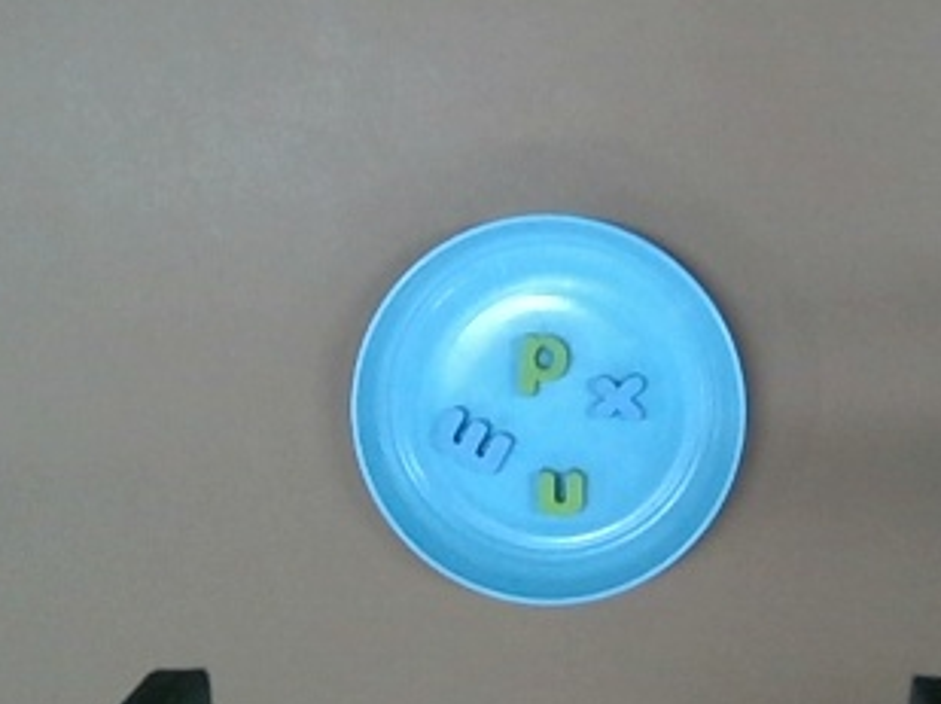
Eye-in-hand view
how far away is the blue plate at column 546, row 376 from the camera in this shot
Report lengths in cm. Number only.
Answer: 61
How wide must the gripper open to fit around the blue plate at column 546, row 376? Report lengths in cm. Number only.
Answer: 20
